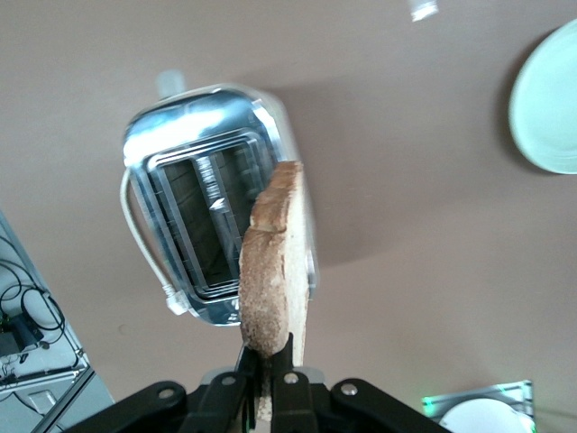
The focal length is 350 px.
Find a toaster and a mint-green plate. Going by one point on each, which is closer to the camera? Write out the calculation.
Toaster: at (203, 151), depth: about 32.4 cm
Mint-green plate: at (544, 96), depth: about 46.2 cm
Depths: 32.4 < 46.2
Answer: toaster
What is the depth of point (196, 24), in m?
0.45
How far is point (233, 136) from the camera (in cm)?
31.9
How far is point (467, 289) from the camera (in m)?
0.57
